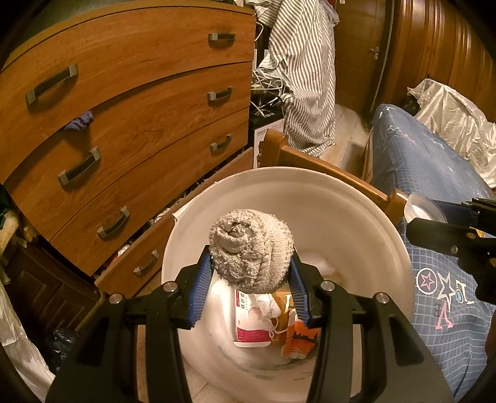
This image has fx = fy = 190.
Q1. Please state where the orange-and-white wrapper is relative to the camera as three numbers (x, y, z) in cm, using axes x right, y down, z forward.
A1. 7.1, 17.9, 20.7

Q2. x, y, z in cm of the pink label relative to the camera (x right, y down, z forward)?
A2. 0.0, 16.2, 23.1

